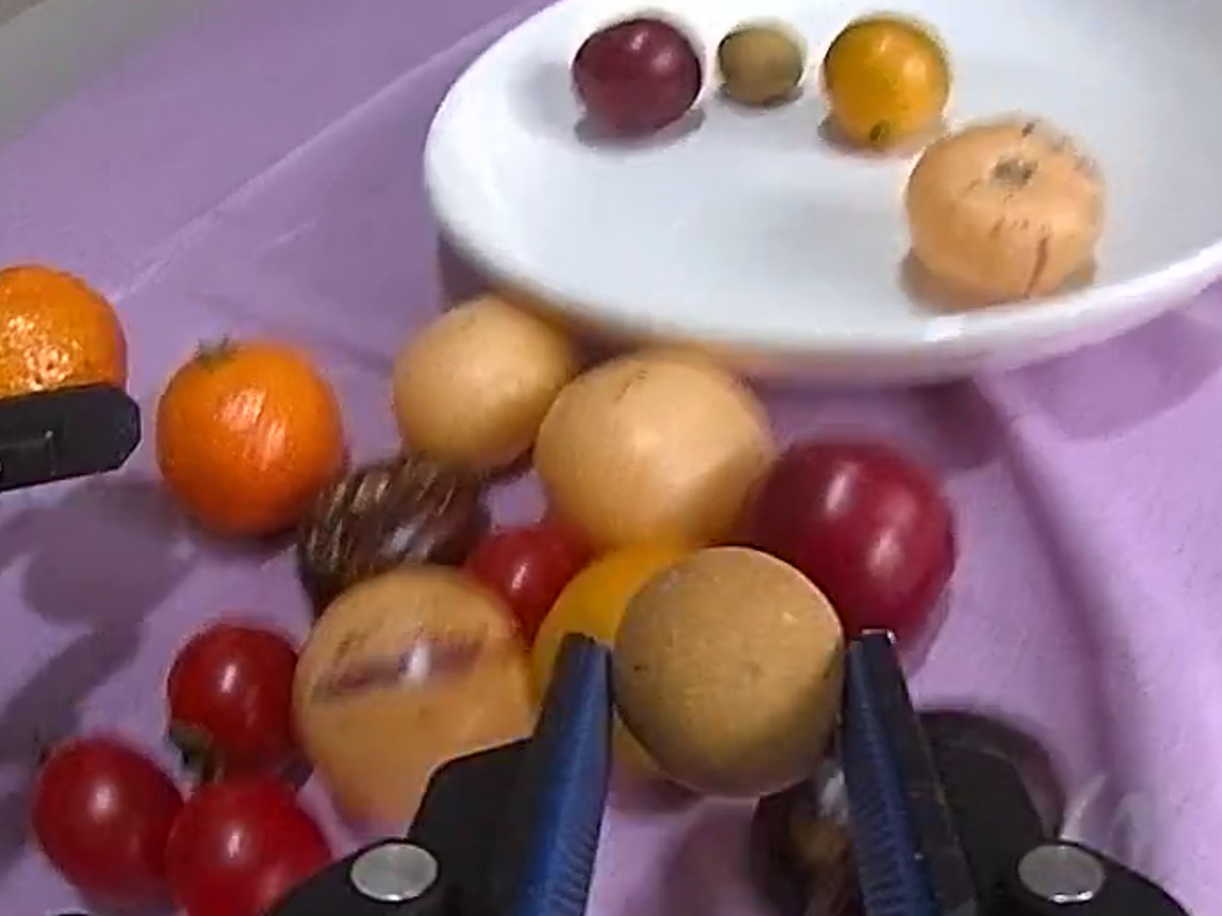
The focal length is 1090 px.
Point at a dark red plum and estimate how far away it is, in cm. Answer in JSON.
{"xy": [858, 530], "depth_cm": 17.8}
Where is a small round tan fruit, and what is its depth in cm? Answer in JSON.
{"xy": [728, 670], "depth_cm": 11.6}
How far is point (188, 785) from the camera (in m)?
0.191
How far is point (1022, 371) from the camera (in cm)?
24.2
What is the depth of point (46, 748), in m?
0.202
